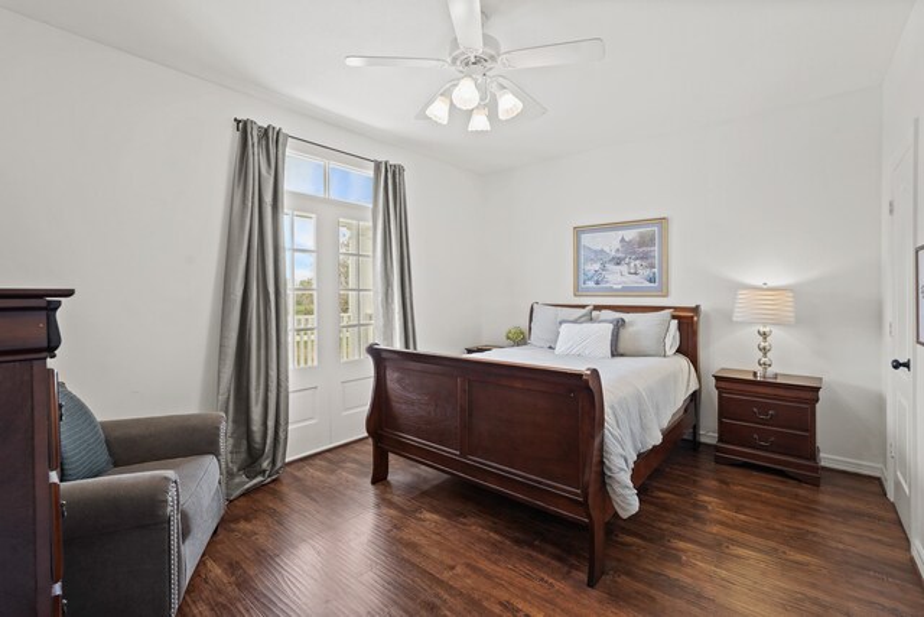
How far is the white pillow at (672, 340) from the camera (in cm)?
356.6
